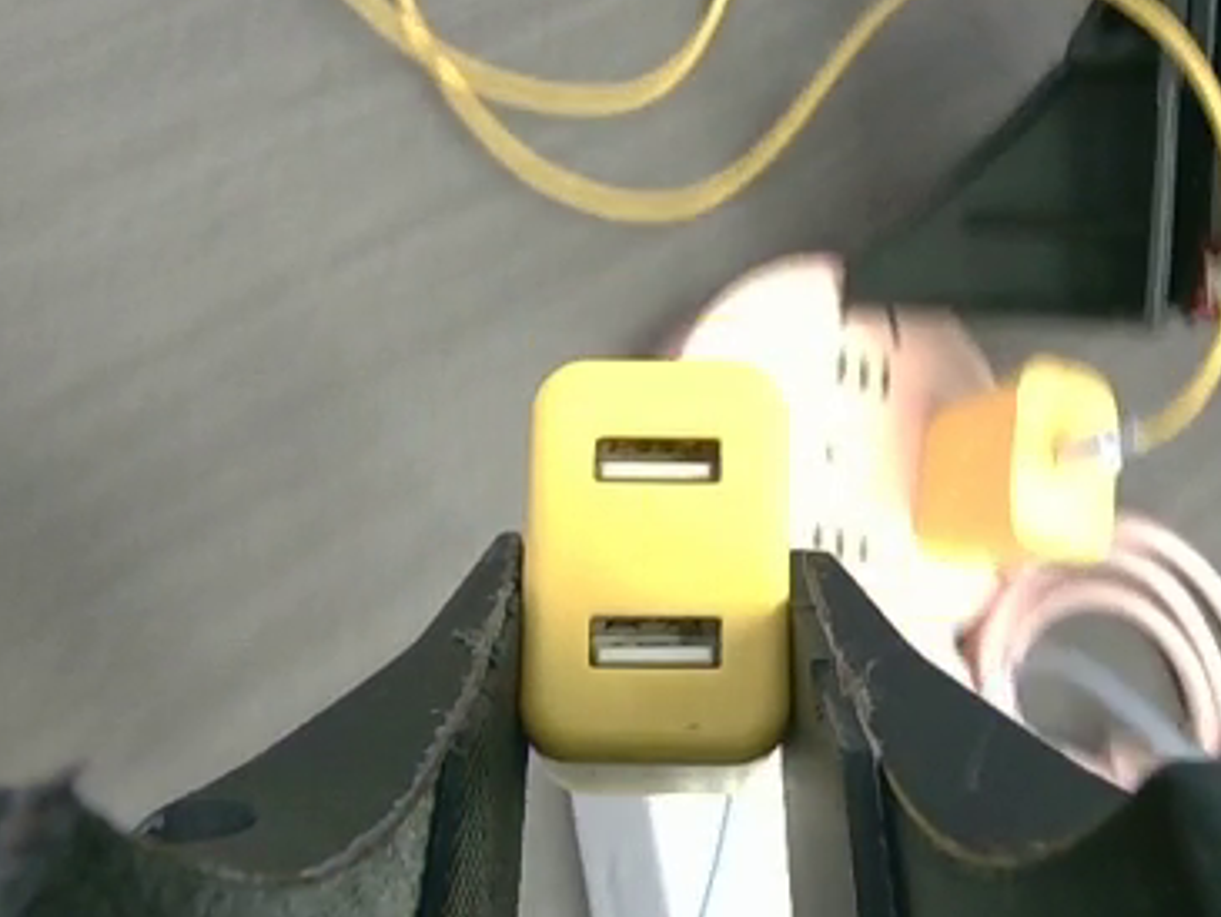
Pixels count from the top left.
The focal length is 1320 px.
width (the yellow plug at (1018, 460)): 48 millimeters
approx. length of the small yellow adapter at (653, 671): 40 millimeters
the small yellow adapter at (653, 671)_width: 25 millimeters
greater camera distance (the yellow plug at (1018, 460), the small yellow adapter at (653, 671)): the yellow plug
